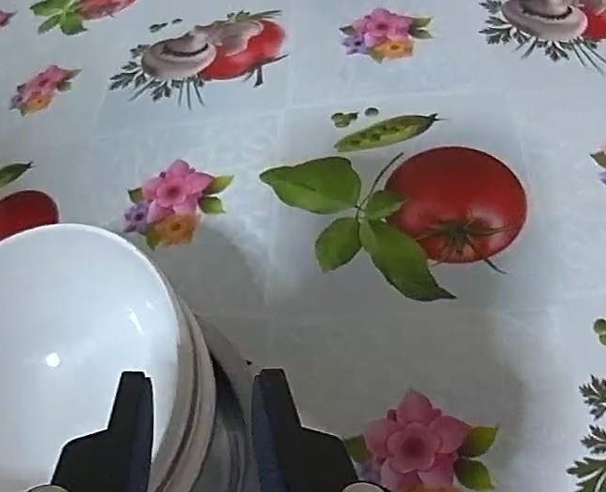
Could you check if pixel (x=601, y=332) is closer to the camera than 500 millimetres?
Options: Yes | No
Yes

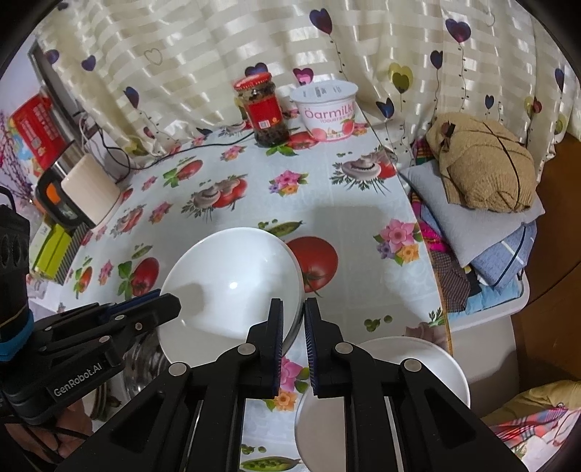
Could you check if pixel (x=414, y=97) is closer to the camera than 600 millimetres?
Options: Yes | No
Yes

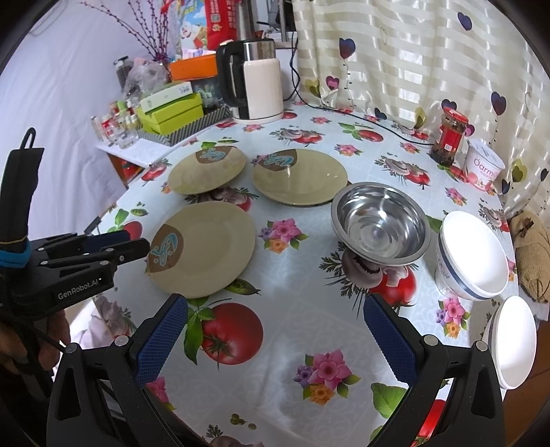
Could you check if pixel (x=304, y=392) is closer to the camera than 300 millimetres?
Options: Yes | No
Yes

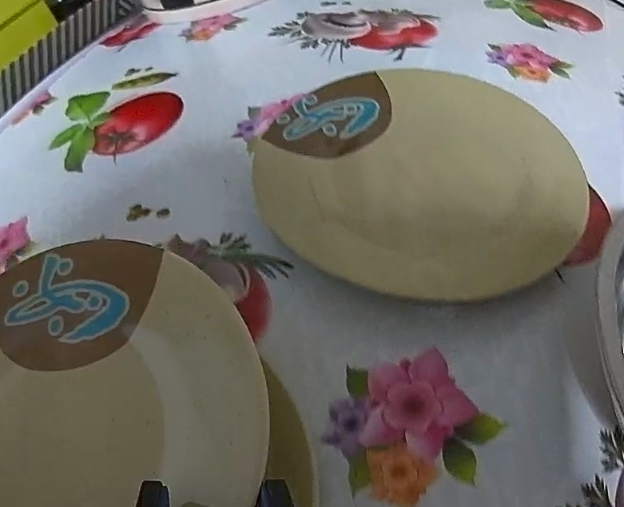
Could you check if pixel (x=134, y=267) is closer to the camera than 100 millimetres?
Options: Yes | No
No

